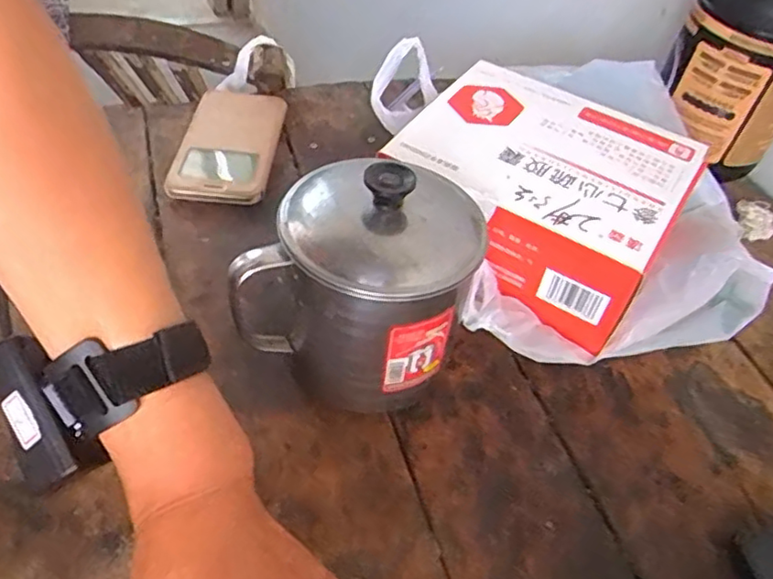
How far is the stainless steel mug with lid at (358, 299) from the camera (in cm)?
35.7
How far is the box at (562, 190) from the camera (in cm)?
44.9
